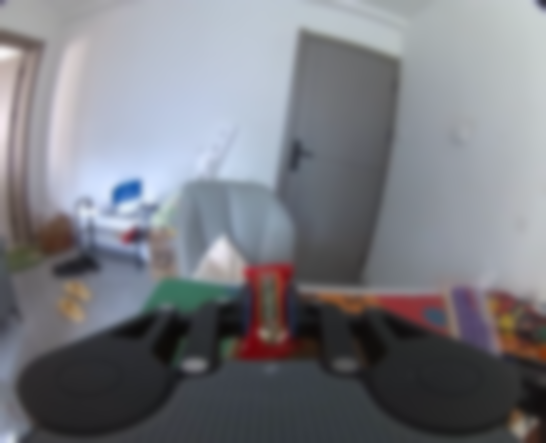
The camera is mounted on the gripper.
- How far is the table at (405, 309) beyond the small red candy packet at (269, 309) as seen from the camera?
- 398mm.
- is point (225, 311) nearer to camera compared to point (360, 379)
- No.
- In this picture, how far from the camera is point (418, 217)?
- 1449mm.
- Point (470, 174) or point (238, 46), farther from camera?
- Point (238, 46).
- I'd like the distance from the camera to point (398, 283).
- 1568mm.
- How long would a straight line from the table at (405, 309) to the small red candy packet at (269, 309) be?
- 532mm.
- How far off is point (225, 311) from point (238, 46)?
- 2041mm.
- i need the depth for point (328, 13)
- 1540mm.
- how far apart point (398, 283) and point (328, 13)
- 2155mm.
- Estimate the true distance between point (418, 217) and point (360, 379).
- 1665mm.
